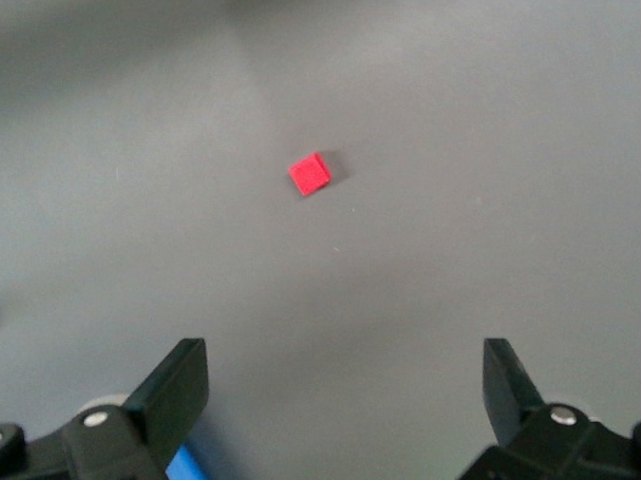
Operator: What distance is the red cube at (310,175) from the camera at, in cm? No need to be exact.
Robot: roughly 58 cm
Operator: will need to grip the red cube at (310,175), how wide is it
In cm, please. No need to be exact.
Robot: roughly 4 cm
